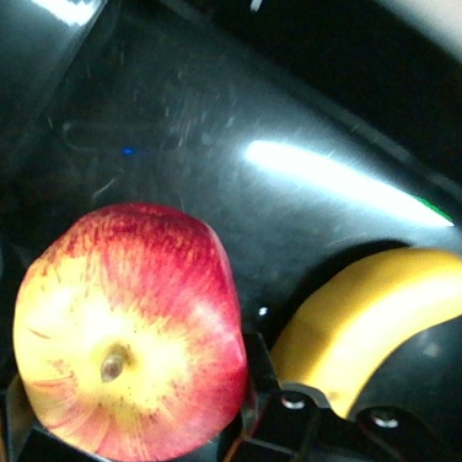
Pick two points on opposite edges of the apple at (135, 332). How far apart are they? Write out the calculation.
Actual size ~ 6.1 cm
Endpoints: (14, 350), (240, 318)
Apparent size = sqrt((240 - 14)**2 + (350 - 318)**2) = 228 px
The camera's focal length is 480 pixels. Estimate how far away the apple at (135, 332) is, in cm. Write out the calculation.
Distance = focal length * actual size / apparent size = 480 * 6.1 / 228 = 12.8 cm
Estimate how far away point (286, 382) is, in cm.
13.0
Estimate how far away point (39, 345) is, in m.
0.121
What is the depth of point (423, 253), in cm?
22.7
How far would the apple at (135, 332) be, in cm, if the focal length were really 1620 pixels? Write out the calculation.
Distance = focal length * actual size / apparent size = 1620 * 6.1 / 228 = 43.3 cm
